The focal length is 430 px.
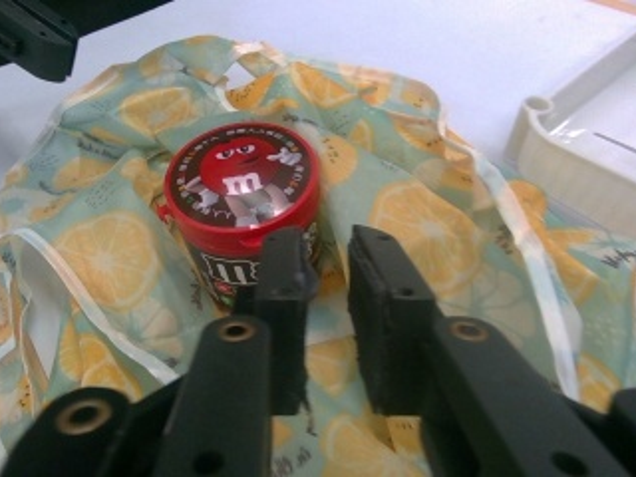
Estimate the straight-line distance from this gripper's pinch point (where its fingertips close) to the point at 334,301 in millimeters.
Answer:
110

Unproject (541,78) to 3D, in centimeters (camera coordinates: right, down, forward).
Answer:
(16.5, -11.8, 32.9)

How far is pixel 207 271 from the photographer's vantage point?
0.608 ft

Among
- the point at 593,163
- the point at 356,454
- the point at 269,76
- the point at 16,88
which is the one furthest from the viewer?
the point at 16,88

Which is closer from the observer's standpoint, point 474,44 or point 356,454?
point 356,454

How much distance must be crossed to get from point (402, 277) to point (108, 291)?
6.06 inches

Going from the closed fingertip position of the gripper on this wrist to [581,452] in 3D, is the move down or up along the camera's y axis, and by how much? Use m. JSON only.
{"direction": "down", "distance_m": 0.017}

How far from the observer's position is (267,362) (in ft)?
0.211

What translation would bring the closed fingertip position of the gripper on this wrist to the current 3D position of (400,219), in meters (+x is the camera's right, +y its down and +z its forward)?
(0.032, -0.014, 0.065)

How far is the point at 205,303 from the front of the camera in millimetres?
206

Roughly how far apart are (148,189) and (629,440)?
0.702ft

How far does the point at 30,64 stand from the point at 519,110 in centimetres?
25.9

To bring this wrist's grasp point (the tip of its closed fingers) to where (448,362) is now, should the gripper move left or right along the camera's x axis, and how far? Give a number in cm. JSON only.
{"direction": "right", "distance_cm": 1.8}

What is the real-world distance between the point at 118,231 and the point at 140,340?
0.054 metres

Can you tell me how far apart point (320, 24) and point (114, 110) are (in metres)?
0.230

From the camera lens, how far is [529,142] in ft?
0.811

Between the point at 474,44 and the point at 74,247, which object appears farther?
the point at 474,44

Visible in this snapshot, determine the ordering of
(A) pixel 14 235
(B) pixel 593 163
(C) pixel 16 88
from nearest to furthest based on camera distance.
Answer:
1. (A) pixel 14 235
2. (B) pixel 593 163
3. (C) pixel 16 88

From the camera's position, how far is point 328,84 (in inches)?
9.46

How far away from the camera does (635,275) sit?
7.41 inches

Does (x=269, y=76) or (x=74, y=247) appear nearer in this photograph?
(x=74, y=247)

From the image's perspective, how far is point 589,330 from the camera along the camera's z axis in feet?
0.572

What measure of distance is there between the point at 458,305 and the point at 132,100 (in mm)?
204

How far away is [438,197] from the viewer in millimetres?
187

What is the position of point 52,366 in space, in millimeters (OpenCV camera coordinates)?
(-125, 61, 195)

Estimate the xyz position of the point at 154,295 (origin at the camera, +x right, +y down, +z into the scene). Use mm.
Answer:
(-75, 26, 193)

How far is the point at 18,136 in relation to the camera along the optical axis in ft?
1.039
